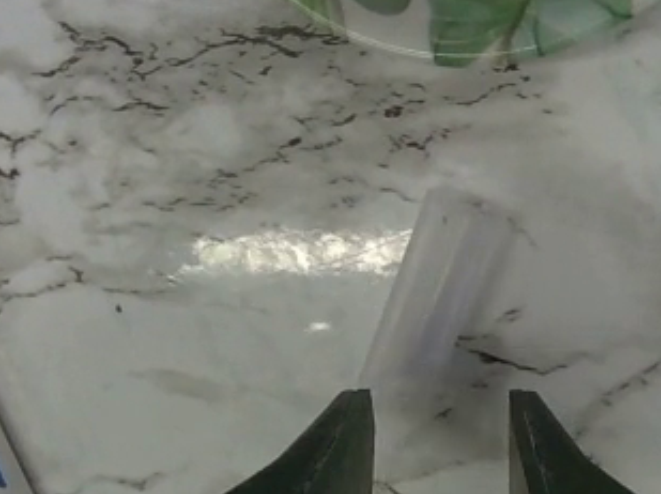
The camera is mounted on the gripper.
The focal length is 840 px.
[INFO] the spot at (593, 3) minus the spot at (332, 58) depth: -3.2 cm
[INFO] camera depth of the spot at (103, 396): 18.9 cm
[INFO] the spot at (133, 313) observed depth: 17.9 cm
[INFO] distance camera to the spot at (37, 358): 19.1 cm
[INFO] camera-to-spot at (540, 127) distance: 14.1 cm
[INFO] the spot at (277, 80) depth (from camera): 15.4 cm
